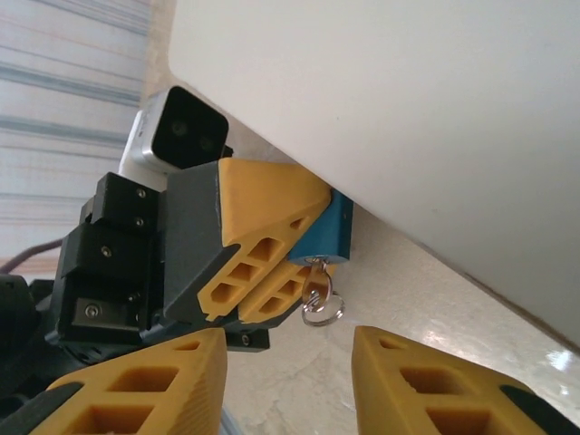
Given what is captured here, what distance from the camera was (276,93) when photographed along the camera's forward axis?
0.352ft

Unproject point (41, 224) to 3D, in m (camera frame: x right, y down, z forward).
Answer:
(-0.404, 0.015, 0.579)

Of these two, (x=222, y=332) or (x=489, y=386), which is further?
(x=222, y=332)

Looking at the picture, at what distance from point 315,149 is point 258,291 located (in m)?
0.070

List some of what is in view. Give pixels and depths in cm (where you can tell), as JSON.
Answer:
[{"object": "white box", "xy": [409, 109], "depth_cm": 7.0}, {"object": "key ring", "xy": [319, 306]}]

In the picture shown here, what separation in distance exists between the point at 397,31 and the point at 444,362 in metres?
0.068

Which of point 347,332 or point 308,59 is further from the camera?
point 347,332

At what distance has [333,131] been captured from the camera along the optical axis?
0.290ft

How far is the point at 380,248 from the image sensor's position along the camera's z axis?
7.11 inches

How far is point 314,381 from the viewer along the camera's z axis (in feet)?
0.712

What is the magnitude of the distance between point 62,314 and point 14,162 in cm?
54.5

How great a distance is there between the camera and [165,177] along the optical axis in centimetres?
18.5

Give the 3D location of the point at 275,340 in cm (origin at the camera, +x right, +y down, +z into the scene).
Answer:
(-0.8, 8.8, 25.0)

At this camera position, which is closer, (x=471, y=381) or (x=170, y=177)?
(x=471, y=381)

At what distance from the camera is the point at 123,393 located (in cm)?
6.2

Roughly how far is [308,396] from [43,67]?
0.588 m

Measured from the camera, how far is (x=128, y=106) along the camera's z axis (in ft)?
1.981

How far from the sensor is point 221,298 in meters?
0.132
